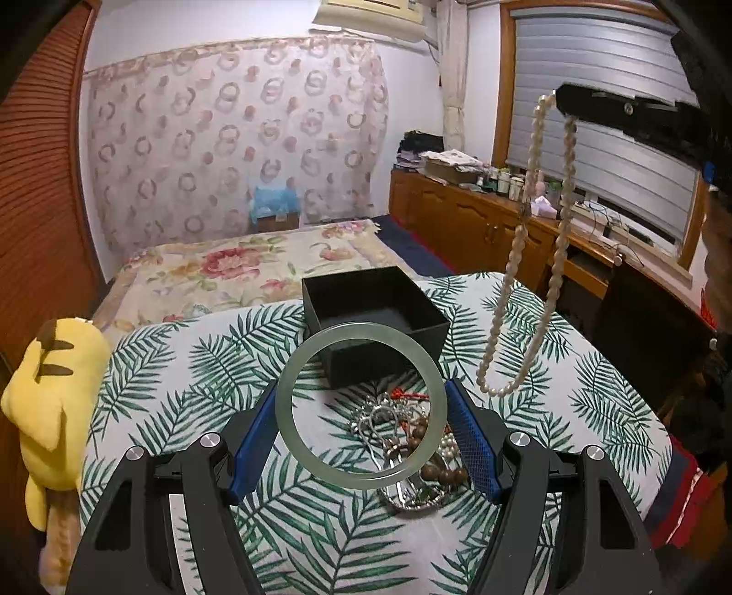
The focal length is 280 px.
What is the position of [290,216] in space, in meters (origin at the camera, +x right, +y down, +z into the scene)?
(-0.527, -0.665, 1.847)

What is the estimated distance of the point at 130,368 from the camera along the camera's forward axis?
0.253 m

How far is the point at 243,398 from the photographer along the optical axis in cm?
25.0

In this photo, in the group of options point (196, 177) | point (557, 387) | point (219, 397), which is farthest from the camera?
point (196, 177)

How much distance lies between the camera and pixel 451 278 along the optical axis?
0.459 metres

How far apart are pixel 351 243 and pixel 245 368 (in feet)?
3.600

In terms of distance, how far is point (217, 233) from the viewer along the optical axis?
1.841 meters

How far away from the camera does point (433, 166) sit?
172.8 cm

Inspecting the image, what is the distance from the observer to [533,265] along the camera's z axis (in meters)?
1.239

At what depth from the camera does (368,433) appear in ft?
0.769

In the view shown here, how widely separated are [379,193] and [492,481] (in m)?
2.433

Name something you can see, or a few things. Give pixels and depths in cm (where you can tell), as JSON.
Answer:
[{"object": "wooden cabinet", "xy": [481, 220], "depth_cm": 149.0}, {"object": "necklace", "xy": [526, 256]}, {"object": "yellow plush toy", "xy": [46, 394]}, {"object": "leaf-print table", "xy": [183, 366], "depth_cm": 27.1}, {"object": "black open box", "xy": [371, 307], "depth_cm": 37.5}, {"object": "floral bed", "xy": [238, 266], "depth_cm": 106.6}]

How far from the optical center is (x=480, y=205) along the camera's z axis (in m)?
1.467

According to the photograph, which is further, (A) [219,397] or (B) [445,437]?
(A) [219,397]

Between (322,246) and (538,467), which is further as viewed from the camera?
(322,246)

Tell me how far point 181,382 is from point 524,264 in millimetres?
1490

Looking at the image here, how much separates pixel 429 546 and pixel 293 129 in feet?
7.252

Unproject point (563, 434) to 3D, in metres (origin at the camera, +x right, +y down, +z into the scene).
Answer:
(0.212, 0.131, 0.225)
